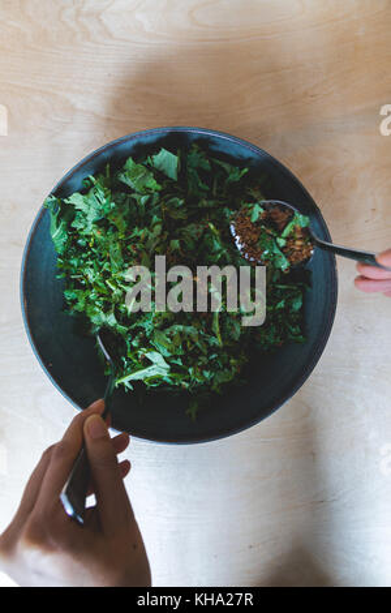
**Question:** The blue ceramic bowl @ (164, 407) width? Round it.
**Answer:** Something like 33 centimeters.

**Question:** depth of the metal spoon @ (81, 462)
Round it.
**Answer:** 50 centimeters, roughly.

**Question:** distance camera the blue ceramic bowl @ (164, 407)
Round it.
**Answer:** Approximately 61 centimeters.

